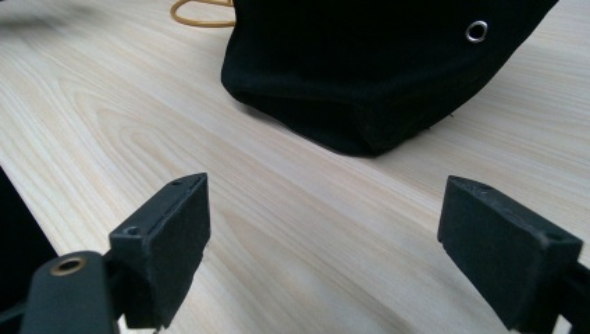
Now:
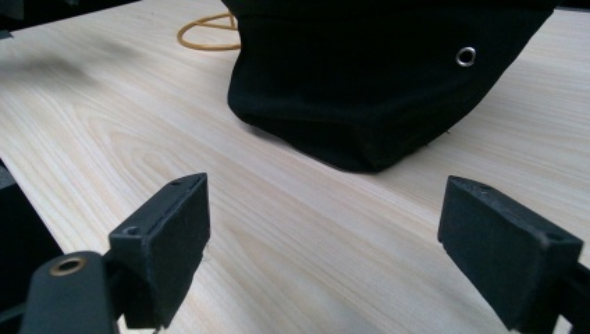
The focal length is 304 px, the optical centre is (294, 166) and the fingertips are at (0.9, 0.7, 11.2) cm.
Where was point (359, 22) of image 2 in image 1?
out of view
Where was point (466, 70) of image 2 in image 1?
[476, 46]
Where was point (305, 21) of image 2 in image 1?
out of view
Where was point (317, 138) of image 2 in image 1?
[314, 119]
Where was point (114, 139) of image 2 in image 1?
[101, 117]
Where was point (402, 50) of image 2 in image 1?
[408, 24]
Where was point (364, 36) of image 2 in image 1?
[367, 8]
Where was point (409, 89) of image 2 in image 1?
[414, 67]
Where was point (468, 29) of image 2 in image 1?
[480, 2]
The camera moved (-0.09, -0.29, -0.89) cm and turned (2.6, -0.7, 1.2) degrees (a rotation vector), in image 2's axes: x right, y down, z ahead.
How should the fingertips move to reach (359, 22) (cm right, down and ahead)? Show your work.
In image 1: out of view, so can't triangulate
Depth ≈ 14.5 cm
Right of the camera = (x - centre x) * depth / focal length = (359 - 294) * 14.5 / 304 = 3.1 cm
Down from the camera = (y - centre y) * depth / focal length = (22 - 166) * 14.5 / 304 = -6.9 cm
From the fingertips = (right, down, depth) - fingertips = (3.1, -6.9, 14.5) - (0.9, 0.7, 11.2) = (2.2, -7.6, 3.3) cm
Is that point where the fingertips would close? no
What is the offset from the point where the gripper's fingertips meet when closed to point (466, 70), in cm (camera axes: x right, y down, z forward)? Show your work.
In image 1: (476, 46)
Lens distortion: small
Without the rotation = (476, 46) rotated by (-2.6, 0.7, -1.2) degrees = (476, 57)
Disparity in y = 57 - 70 = -13 px
Pixels from centre = 57 - 166 = -109 px
Depth = (focal length * move down - pixels from centre * move ahead) / disparity = (304 * (-0.29) - (-109) * (-0.89)) / (-13) = (-88.16 - 97.01) / (-13) = -185.17 / (-13) = 14.2 cm
Right of the camera = (x - centre x) * depth / focal length = (466 - 294) * 14.2 / 304 = 8.0 cm
Down from the camera = (y - centre y) * depth / focal length = (70 - 166) * 14.2 / 304 = -4.5 cm
From the fingertips = (right, down, depth) - fingertips = (8.0, -4.5, 14.2) - (0.9, 0.7, 11.2) = (7.1, -5.2, 3.0) cm
Is that point where the fingertips would close? no
